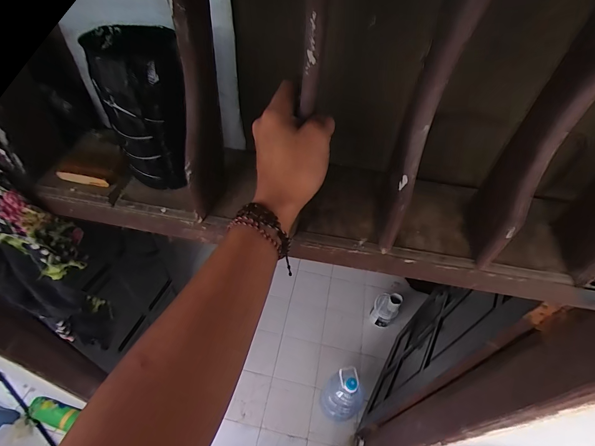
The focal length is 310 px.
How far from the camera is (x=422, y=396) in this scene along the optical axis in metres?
1.116

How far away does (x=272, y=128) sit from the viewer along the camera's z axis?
0.870 ft

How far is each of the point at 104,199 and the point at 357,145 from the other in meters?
0.325

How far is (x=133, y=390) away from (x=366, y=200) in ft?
0.984

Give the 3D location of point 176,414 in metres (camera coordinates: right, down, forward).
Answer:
(-0.071, 0.113, 0.183)

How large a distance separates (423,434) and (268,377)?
119.4 centimetres

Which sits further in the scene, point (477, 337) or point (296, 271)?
point (296, 271)

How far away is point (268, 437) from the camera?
184.4 cm

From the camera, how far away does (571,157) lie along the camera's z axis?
14.59 inches

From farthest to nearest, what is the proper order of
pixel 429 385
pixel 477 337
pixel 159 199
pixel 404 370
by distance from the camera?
pixel 404 370 → pixel 429 385 → pixel 477 337 → pixel 159 199

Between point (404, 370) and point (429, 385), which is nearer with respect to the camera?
point (429, 385)

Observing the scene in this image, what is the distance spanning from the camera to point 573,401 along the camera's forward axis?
56.6cm

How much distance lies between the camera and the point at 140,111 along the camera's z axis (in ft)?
1.035

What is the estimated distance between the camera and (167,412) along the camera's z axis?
18.1 centimetres

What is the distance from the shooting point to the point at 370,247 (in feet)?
1.132

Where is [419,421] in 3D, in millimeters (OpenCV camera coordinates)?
(434, 705, 1108)

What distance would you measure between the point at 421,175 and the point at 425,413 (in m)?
1.008

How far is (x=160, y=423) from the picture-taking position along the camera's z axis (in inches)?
6.98

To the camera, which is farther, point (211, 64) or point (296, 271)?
point (296, 271)

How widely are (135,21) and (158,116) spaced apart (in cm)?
12.1

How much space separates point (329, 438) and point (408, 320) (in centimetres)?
89.5

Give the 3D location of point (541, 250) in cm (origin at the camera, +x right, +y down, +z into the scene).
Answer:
(27.5, 3.1, 35.2)

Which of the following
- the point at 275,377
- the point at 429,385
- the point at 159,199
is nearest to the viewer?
the point at 159,199
